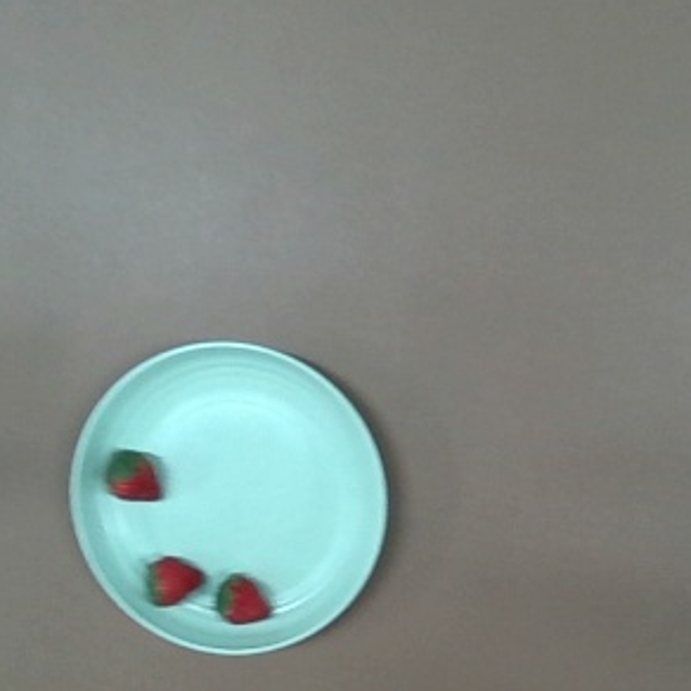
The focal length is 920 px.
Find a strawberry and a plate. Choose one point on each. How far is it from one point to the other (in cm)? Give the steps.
Strawberry: pixel (240, 597), depth ≈ 58.6 cm
Plate: pixel (273, 472), depth ≈ 58.8 cm
Offset in the image plane ≈ 8.3 cm
Depth offset = 58.8 - 58.6 = 0.2 cm
Straight-line distance = √(offset in the image plane² + depth offset²) = √(8.3² + 0.2²) = 8.3 cm
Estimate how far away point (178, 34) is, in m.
0.551
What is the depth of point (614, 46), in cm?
53.4
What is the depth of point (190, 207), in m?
0.568
